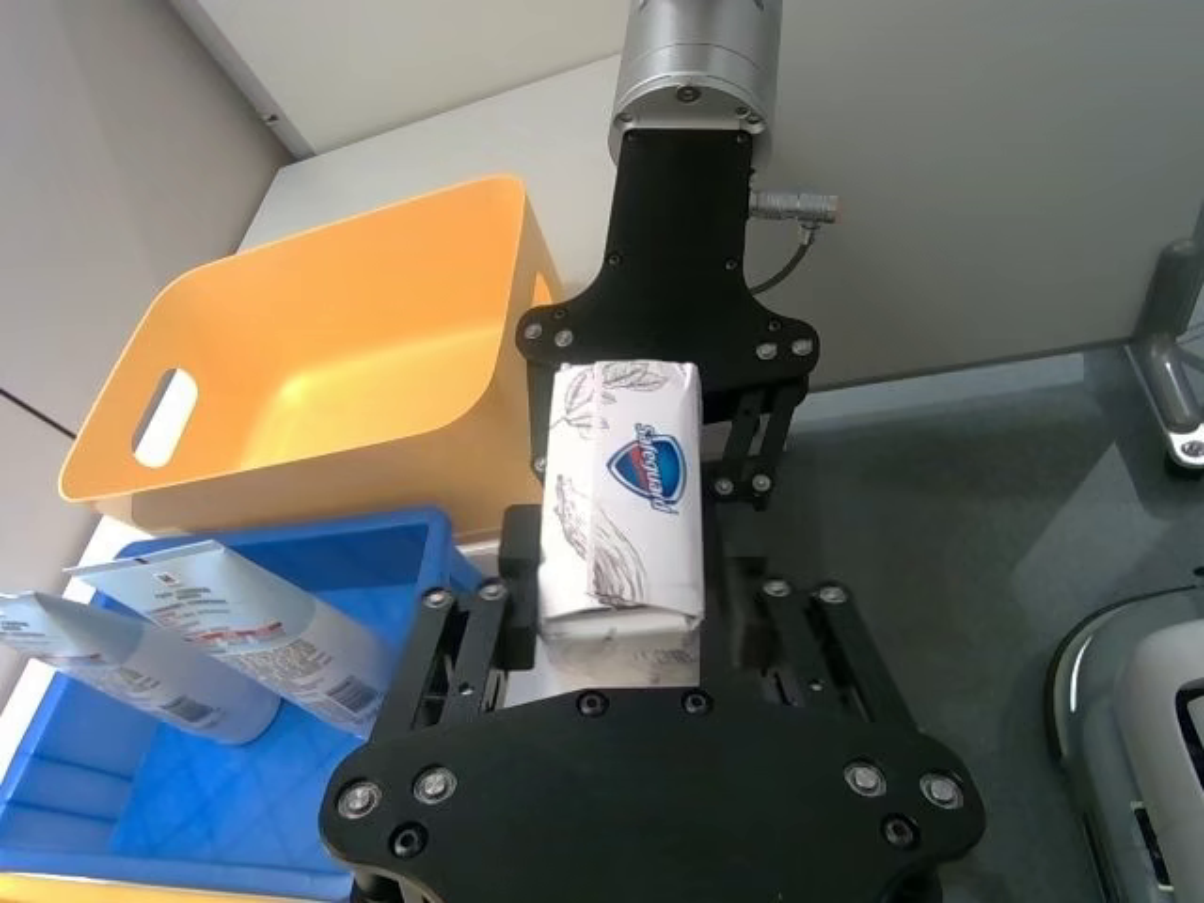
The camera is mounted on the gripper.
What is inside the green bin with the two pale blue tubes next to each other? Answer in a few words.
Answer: That bin is blue, not green; it holds the tubes.
Grasp planning: width of the pack at 625,493, in cm?
Answer: 3.2 cm
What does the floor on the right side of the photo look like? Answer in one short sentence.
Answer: The floor is dark grey-green and slightly shiny.
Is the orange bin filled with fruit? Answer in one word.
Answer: No
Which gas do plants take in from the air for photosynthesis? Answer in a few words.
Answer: Carbon dioxide
